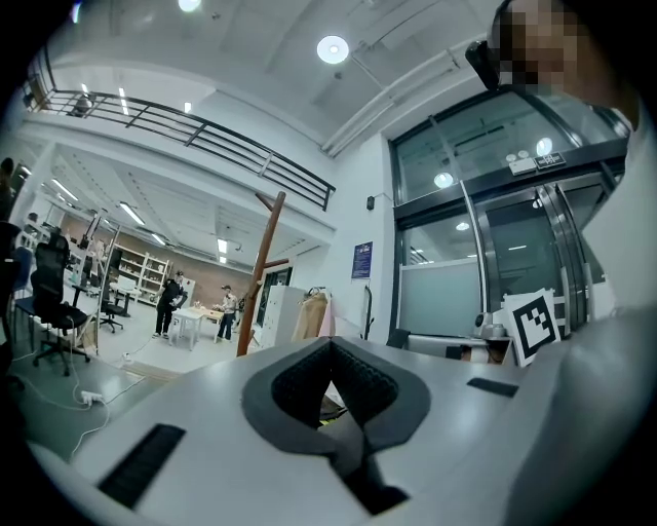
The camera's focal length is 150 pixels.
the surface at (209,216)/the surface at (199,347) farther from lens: the surface at (199,347)
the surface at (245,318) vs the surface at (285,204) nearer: the surface at (245,318)
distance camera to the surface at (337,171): 11 ft
